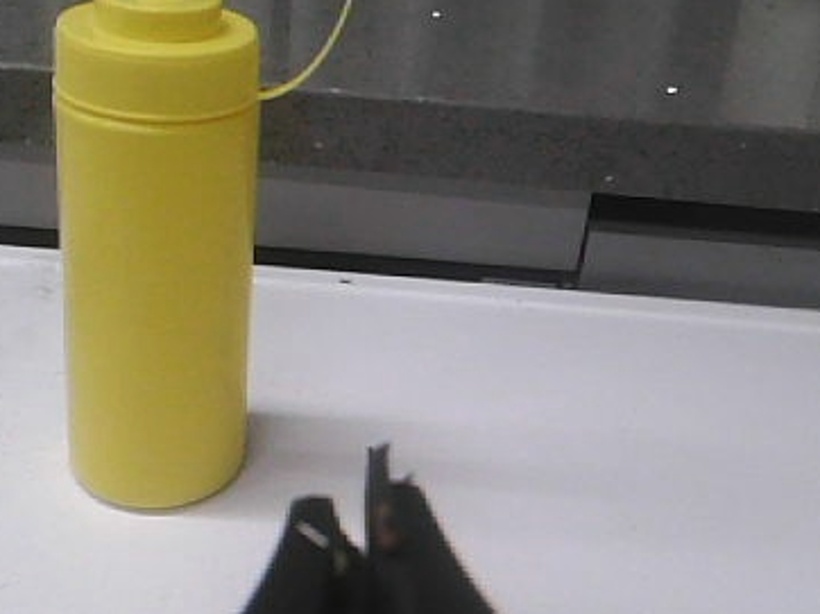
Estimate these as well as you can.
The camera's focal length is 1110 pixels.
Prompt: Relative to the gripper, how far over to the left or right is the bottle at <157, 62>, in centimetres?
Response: Left 5.5 centimetres.

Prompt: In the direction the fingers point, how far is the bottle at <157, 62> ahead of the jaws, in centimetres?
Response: About 21.1 centimetres.

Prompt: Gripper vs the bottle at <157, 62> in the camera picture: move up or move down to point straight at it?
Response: Up.

